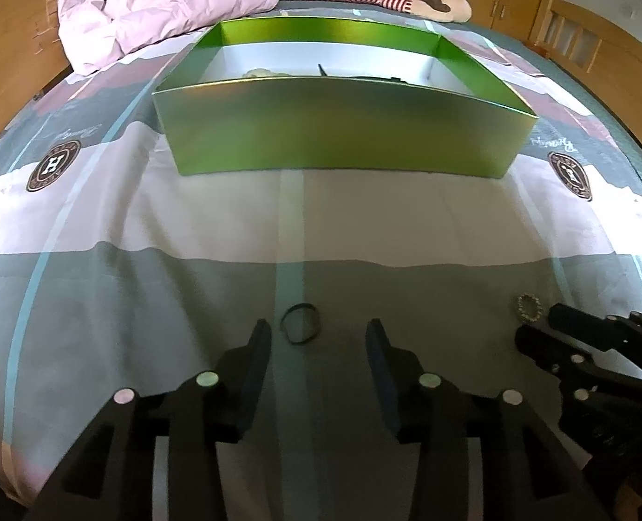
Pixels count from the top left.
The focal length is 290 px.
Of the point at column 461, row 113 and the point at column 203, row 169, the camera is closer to the point at column 461, row 113.
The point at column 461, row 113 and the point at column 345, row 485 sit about 22.4 cm from each other.
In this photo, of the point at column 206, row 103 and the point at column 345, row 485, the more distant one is the point at column 206, row 103.
